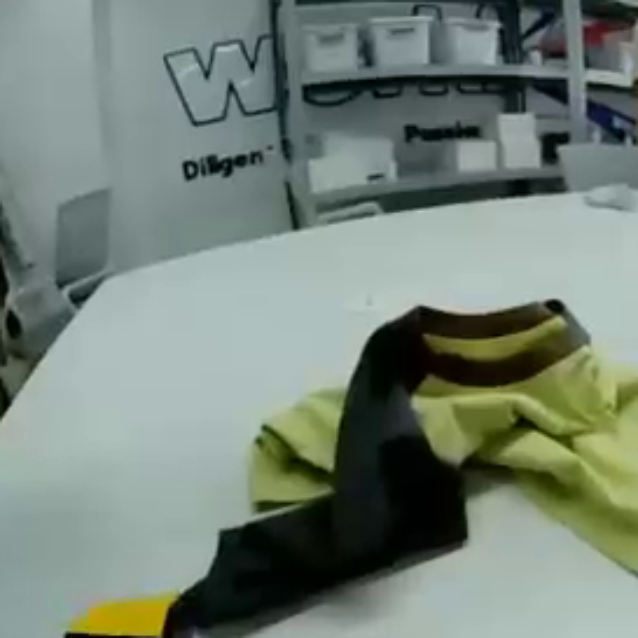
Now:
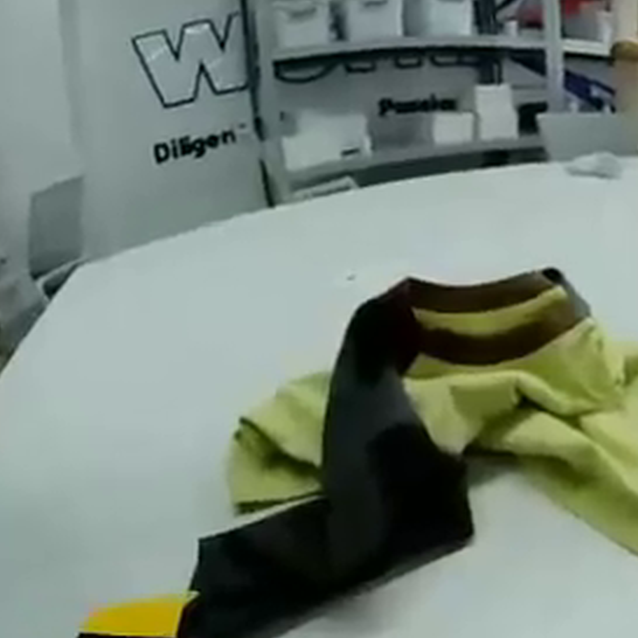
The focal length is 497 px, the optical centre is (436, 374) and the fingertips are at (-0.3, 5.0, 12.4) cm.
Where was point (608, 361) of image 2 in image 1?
[601, 387]
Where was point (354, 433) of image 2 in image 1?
[364, 442]
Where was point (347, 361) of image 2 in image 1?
[361, 377]
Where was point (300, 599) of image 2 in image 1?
[307, 586]
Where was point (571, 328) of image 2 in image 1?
[567, 356]
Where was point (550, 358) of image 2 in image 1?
[547, 383]
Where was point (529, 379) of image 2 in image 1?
[526, 401]
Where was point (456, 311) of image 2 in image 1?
[464, 338]
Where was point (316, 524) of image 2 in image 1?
[324, 523]
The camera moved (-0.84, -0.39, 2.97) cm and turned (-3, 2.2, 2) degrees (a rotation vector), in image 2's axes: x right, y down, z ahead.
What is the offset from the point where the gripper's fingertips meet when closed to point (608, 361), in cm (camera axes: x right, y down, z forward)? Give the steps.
In image 1: (601, 387)
Lens distortion: small
With the camera's turn undone = (601, 387) rotated by (3, -2.2, -2) degrees = (580, 356)
Shift in x = 580 − 608 = -28 px
Pixels from centre = 580 − 436 = 144 px
Depth = (focal length × move right − pixels from centre × move ahead) / shift = (497 × (-0.84) − 144 × 2.97) / (-28) = (-417.48 − 427.68) / (-28) = -845.16 / (-28) = 30.2 cm
Right of the camera ≈ 10.9 cm
Down from the camera ≈ -0.9 cm
Offset = (right, down, depth) − fingertips = (10.9, -0.9, 30.2) − (-0.3, 5.0, 12.4) = (11.2, -5.9, 17.8) cm
Would closing now pinch that exact spot? no
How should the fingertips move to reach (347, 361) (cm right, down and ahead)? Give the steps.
In image 1: (361, 377)
Lens distortion: small
With the camera's turn undone = (361, 377) rotated by (3, -2.2, -2) degrees = (341, 354)
Shift in y = 354 − 361 = -7 px, too small to triangulate
Estimated depth ≈ 26.0 cm
Right of the camera = (x − centre x) × depth / focal length = (347 − 436) × 26.0 / 497 = -4.7 cm
Down from the camera = (y − centre y) × depth / focal length = (361 − 374) × 26.0 / 497 = -0.7 cm
Offset = (right, down, depth) − fingertips = (-4.7, -0.7, 26.0) − (-0.3, 5.0, 12.4) = (-4.4, -5.7, 13.6) cm
Would closing now pinch that exact spot? no
